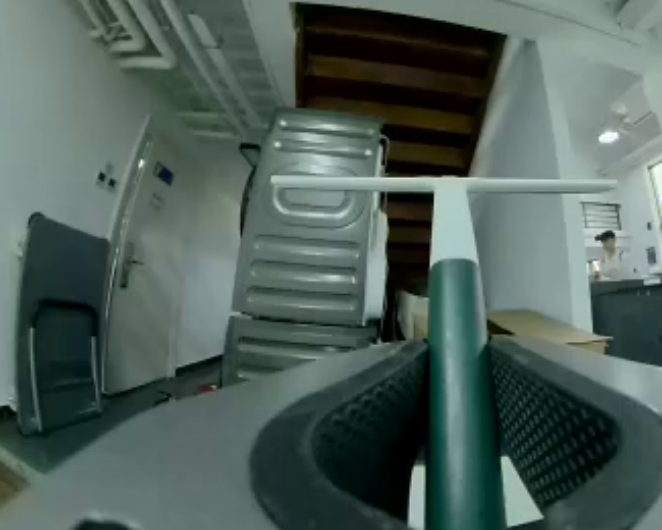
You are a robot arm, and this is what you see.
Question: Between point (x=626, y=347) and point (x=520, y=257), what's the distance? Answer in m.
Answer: Just about 0.723 m.

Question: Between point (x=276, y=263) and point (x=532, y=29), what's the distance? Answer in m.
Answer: Just about 1.723 m.

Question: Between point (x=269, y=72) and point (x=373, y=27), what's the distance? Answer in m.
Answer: Just about 0.776 m.

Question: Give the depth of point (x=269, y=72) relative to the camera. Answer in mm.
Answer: Looks like 1887 mm.

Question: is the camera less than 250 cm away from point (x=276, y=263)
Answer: yes

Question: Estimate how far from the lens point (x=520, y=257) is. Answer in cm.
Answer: About 145.8 cm from the camera.

